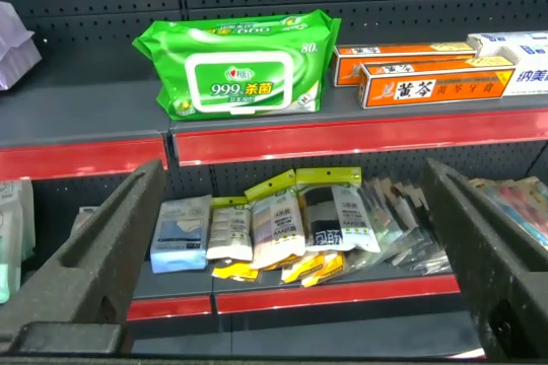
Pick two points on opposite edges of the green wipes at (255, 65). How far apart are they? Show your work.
Real size ≈ 18.4 cm
Edge pixels: (157, 72), (328, 60)
Size in pixels = √((328 − 157)² + (72 − 60)²) = 171 px
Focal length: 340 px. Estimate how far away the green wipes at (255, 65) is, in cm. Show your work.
Distance = focal length × real size / size in pixels = 340 × 18.4 / 171 = 36.6 cm
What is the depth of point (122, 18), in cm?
57.7
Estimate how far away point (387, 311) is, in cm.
101.6
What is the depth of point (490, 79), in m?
0.414
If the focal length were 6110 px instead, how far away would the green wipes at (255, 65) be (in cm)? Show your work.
Distance = focal length × real size / size in pixels = 6110 × 18.4 / 171 = 657.5 cm
